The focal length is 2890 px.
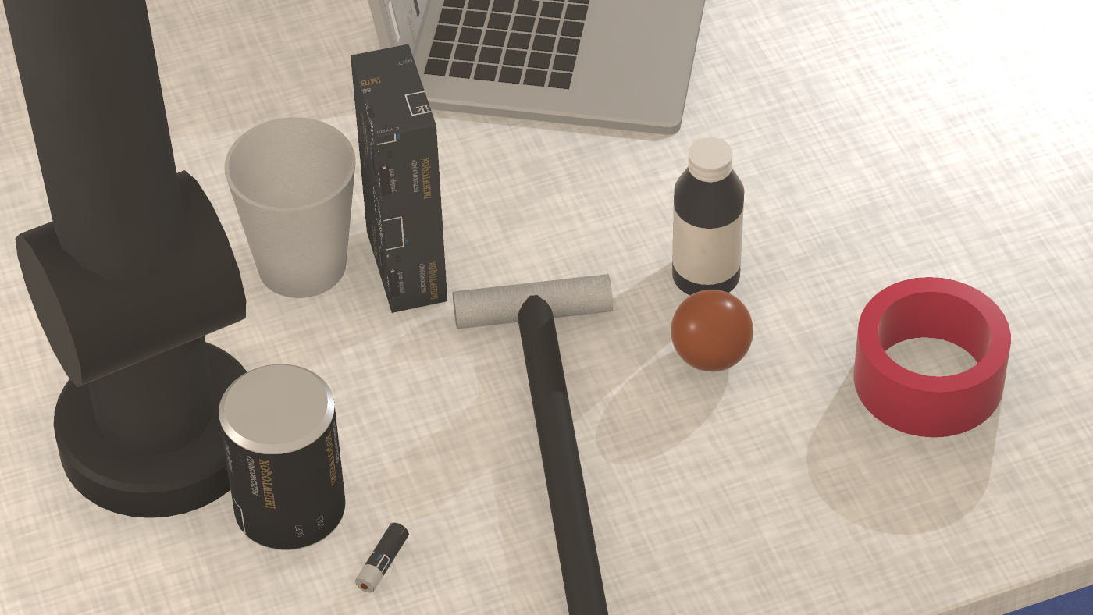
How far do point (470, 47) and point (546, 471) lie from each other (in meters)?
0.42

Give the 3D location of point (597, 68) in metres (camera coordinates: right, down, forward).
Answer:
(0.039, -0.181, 2.186)

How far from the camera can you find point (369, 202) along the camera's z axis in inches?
80.09

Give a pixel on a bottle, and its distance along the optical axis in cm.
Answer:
[707,220], 198.6 cm

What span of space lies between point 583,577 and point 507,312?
0.24 m

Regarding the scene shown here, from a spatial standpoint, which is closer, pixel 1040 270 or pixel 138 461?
pixel 138 461

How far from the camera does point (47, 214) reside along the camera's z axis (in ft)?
6.93

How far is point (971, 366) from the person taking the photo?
78.78 inches

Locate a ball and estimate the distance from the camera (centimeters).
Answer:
(712, 330), 196.1 centimeters

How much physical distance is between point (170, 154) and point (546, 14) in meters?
0.53

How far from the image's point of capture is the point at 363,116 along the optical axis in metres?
1.96

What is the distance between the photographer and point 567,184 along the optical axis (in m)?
2.12

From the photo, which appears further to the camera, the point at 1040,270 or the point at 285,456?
the point at 1040,270

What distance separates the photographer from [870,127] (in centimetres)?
215.7

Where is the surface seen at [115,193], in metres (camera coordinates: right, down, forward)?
(-0.259, -0.069, 1.737)

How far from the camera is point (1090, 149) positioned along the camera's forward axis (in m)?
2.14

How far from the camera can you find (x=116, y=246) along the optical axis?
1.77 metres

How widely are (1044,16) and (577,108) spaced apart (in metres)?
0.38
